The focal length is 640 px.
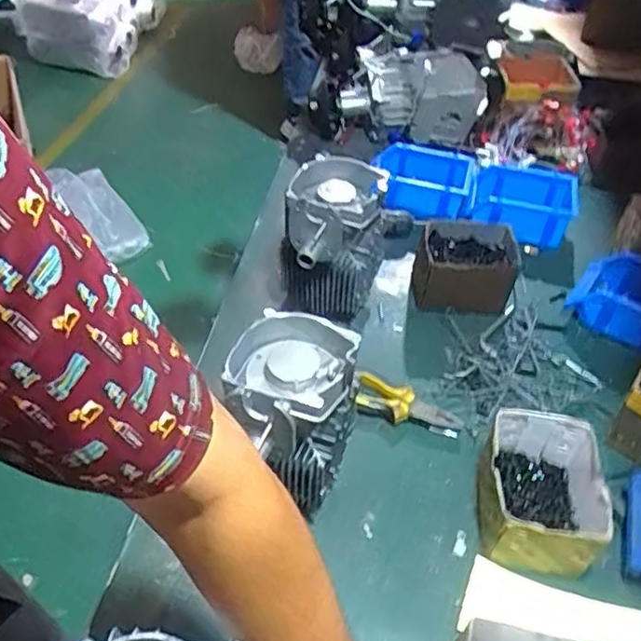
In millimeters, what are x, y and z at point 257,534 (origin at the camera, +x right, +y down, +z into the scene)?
(-37, 126, 377)

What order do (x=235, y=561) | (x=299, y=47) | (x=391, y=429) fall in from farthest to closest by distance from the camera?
1. (x=299, y=47)
2. (x=391, y=429)
3. (x=235, y=561)

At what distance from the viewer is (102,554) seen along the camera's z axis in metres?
0.929

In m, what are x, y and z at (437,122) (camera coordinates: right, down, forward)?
(0.216, -0.366, 1.185)

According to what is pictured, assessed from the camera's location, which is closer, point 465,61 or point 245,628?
point 245,628

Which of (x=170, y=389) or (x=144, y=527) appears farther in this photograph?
(x=144, y=527)

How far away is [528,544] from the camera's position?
64.6cm

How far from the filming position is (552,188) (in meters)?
1.057

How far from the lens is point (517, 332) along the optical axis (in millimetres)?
926

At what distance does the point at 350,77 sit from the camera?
1.226m

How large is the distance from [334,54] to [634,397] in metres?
0.873

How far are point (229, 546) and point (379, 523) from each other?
390 millimetres

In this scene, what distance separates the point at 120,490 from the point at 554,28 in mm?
1311

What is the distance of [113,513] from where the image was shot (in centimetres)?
93.4

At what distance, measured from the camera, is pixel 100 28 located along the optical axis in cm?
242.2

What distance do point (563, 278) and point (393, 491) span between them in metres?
0.517

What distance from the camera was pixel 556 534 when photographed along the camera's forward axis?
0.626 metres

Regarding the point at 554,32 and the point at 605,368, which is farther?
the point at 554,32

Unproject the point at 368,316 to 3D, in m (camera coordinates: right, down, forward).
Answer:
(0.070, -0.006, 0.940)

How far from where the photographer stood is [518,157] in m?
1.200

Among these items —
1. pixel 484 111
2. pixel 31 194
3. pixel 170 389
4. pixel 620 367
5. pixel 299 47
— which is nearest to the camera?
pixel 31 194

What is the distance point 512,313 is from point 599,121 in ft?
1.623

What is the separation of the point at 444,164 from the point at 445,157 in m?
0.011
